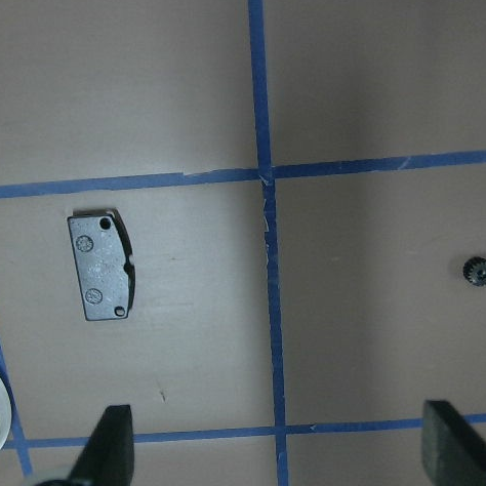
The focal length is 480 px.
<question>how should the end effector move to reach the gear at (477, 270), relative to itself</question>
<answer>It needs 0.175 m right, 0.011 m up and 0.219 m forward.</answer>
